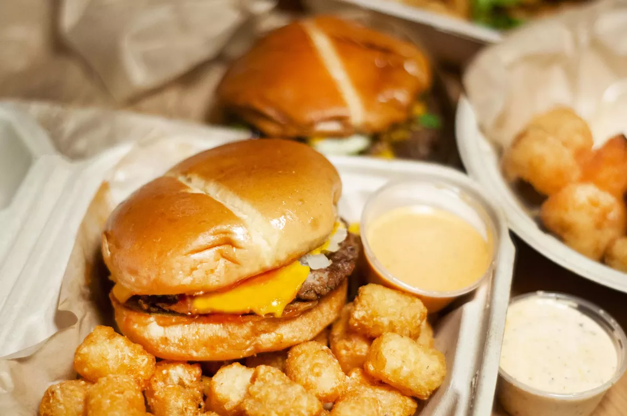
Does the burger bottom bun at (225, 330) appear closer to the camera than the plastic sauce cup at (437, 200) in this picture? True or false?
true
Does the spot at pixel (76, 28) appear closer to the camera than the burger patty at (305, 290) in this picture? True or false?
false
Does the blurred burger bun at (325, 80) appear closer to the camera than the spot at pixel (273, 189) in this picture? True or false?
false
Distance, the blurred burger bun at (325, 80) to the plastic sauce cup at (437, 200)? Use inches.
I get 5.1 in.
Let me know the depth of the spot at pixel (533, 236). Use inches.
Depth: 13.5 in.
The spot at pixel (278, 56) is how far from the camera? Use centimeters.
Close to 45.6 cm.
